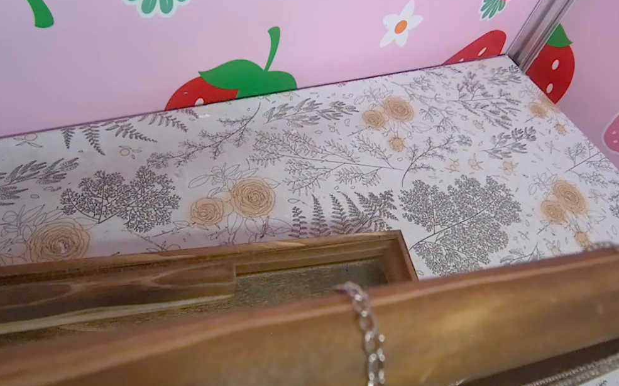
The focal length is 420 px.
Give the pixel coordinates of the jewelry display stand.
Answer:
(212,359)

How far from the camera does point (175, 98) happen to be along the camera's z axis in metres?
0.421

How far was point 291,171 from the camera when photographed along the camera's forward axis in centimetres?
39.2

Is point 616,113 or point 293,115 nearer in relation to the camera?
point 293,115

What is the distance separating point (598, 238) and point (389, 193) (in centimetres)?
23.6

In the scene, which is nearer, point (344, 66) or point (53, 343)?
point (53, 343)

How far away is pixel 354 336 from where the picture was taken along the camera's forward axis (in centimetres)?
7.1

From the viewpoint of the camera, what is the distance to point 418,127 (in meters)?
0.456

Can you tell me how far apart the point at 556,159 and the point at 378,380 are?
0.496 meters

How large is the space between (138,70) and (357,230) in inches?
9.30

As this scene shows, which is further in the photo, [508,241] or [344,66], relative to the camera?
[344,66]

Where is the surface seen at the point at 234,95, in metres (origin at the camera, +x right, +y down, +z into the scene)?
(-0.078, -0.099, 0.448)

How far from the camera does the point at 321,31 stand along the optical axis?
43.7 centimetres

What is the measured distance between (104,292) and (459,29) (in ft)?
1.697

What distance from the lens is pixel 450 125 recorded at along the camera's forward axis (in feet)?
1.536

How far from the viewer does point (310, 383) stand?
68 millimetres

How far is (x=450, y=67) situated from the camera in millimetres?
538

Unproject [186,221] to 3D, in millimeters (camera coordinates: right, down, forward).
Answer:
(-96, 20, 347)
